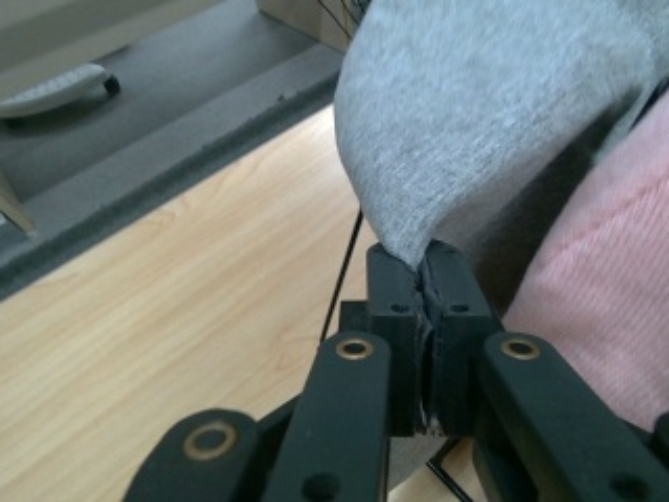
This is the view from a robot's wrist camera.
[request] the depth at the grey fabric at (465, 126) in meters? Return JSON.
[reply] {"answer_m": 0.10}
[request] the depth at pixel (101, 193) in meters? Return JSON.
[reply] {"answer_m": 1.33}
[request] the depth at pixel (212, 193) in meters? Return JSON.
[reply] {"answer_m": 0.39}
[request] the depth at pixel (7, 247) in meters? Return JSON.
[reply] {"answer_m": 1.24}
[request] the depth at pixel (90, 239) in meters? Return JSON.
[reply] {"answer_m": 1.22}
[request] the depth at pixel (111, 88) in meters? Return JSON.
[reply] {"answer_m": 1.62}
